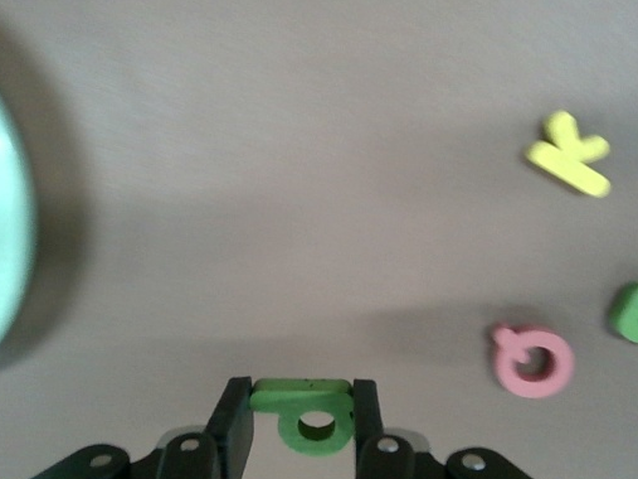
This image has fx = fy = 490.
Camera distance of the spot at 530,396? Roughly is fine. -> 22 cm.
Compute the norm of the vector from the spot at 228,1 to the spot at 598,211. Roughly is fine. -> 18 cm.
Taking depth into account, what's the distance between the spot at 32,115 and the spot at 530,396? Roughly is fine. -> 26 cm.
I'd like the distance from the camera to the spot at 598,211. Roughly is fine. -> 20 cm.
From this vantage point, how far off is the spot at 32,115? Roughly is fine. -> 22 cm.
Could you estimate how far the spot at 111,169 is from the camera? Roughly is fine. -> 22 cm.
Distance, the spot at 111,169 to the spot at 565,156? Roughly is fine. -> 19 cm.
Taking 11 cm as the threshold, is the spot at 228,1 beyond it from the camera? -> Yes.
